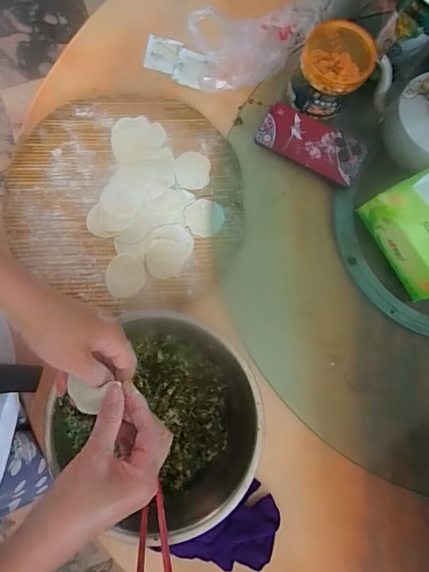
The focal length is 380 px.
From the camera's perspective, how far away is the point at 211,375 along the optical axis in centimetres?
54.0

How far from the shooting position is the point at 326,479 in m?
0.549

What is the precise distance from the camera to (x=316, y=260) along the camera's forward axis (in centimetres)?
59.7

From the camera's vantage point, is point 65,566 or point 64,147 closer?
point 64,147

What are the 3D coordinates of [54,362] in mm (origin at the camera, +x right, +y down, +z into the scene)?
(-138, 63, 321)

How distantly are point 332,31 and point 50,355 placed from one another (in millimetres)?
558

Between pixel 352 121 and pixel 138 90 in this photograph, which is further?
pixel 352 121

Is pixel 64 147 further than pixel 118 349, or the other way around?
pixel 64 147

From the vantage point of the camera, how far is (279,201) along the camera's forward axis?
1.976 feet

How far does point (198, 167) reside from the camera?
584 mm

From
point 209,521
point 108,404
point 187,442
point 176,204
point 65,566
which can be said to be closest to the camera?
point 108,404

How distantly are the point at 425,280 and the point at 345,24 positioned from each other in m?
0.367

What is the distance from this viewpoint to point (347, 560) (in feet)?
1.843

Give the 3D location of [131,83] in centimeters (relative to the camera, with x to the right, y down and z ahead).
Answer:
(-14.2, -34.2, 60.6)

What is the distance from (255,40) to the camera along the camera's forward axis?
557mm

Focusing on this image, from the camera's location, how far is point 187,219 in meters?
0.571

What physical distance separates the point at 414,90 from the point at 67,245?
531mm

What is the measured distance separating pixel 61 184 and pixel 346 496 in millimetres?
592

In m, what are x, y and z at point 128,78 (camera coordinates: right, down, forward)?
(-0.148, -0.351, 0.607)

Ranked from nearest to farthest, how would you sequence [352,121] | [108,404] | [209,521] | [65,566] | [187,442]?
[108,404] < [209,521] < [187,442] < [352,121] < [65,566]

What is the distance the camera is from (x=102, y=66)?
599 millimetres

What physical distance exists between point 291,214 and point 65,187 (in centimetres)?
35.1

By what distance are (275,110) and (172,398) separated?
0.450 m
